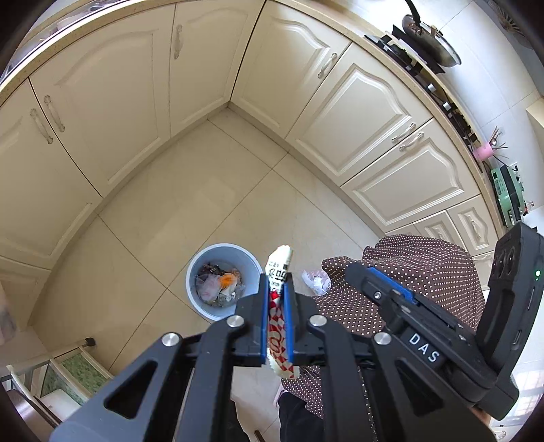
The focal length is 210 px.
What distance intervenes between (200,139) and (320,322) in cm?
112.0

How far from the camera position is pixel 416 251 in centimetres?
47.0

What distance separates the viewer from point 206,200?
3.008 feet

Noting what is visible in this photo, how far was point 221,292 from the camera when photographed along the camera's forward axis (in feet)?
2.49

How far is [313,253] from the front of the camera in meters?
1.03

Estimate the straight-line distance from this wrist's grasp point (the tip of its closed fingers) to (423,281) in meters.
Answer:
0.37

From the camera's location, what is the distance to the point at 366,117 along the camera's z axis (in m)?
0.71

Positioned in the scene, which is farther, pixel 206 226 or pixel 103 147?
pixel 206 226

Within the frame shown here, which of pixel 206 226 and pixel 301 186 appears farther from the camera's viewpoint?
pixel 301 186

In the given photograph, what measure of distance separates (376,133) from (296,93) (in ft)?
1.30

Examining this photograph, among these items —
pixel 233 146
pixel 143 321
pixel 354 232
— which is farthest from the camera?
pixel 354 232

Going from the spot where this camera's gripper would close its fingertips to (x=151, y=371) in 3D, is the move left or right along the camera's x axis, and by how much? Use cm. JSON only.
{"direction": "left", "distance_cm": 4.0}

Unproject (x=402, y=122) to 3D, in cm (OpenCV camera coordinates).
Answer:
(50.0, -40.5, 62.2)

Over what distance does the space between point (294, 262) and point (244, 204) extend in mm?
365

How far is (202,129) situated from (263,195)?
0.51 metres

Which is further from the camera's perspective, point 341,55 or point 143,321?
point 143,321

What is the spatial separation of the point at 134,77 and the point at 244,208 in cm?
73.3

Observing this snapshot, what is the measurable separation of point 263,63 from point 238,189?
631 mm

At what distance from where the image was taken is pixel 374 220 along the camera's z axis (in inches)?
44.62

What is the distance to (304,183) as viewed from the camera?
1.13 metres

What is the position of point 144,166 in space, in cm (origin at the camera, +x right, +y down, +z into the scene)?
(-62.5, -29.3, 84.1)

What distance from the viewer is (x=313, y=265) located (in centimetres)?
100.8

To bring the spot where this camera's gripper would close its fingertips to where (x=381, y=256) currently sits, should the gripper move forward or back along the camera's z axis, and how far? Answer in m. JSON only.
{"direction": "forward", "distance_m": 0.470}

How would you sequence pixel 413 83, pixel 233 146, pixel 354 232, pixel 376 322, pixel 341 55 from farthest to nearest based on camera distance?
pixel 354 232
pixel 233 146
pixel 341 55
pixel 413 83
pixel 376 322

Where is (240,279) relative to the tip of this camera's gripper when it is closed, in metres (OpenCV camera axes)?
(-0.128, 0.169, 0.661)

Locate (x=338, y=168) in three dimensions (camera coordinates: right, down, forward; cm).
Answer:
(33.3, -30.4, 101.4)

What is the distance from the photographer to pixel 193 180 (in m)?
0.92
